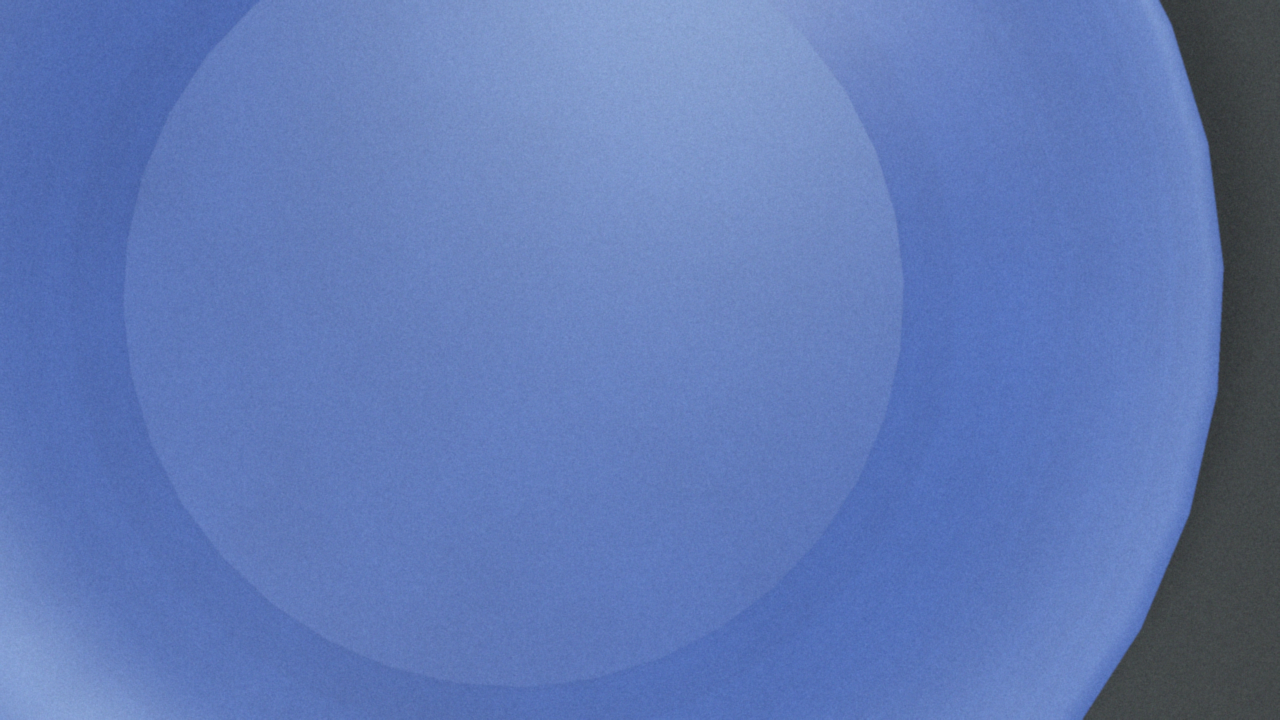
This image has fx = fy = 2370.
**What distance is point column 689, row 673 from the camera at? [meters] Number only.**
0.35

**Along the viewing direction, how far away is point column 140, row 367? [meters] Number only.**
0.35

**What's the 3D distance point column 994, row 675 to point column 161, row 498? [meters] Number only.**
0.13

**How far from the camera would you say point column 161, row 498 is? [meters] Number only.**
0.35

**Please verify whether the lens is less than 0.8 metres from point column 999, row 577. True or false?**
True

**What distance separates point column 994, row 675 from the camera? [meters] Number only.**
0.34

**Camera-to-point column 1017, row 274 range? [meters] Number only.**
0.35

